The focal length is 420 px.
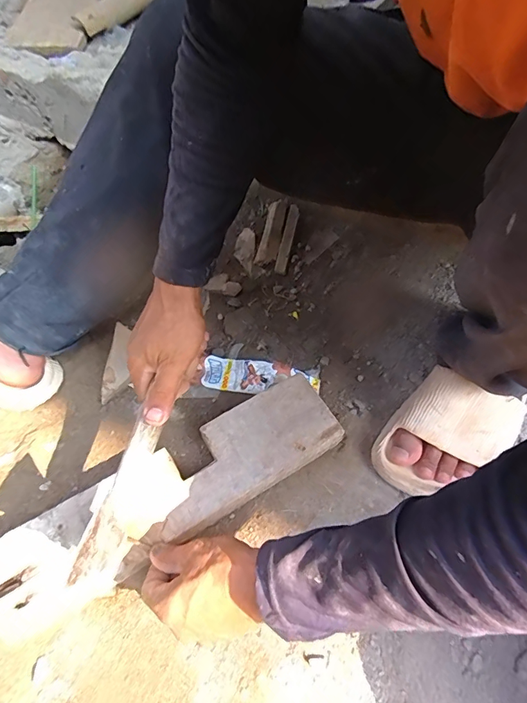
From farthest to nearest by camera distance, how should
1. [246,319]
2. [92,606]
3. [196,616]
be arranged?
[246,319], [92,606], [196,616]

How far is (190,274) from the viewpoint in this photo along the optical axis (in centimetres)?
40.1

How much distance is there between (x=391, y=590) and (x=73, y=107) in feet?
3.058

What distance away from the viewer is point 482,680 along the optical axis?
39.9cm

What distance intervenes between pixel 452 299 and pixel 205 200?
0.411 metres

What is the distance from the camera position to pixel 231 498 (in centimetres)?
45.4

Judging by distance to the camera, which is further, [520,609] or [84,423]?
[84,423]

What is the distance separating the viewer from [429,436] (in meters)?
0.472

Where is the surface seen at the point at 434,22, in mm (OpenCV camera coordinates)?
(108, -207, 264)

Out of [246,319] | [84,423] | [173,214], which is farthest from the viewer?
[246,319]

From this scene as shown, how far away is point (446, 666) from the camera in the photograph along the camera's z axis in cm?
40.7

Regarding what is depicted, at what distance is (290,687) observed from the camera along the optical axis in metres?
0.403

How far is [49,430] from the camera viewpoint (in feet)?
1.783

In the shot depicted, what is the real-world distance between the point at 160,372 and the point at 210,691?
311 mm

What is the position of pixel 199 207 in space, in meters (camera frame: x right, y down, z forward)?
(-0.058, -0.132, 0.382)

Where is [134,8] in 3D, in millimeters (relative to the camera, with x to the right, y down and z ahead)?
(-309, -822, 1003)

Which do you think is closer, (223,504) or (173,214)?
(173,214)

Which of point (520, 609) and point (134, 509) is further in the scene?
point (134, 509)

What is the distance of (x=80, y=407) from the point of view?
0.571 m

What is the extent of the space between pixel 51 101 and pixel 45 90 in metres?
0.020

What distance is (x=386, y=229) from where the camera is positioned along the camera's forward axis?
671 mm

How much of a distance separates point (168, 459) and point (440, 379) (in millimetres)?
328

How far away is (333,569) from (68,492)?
346 millimetres
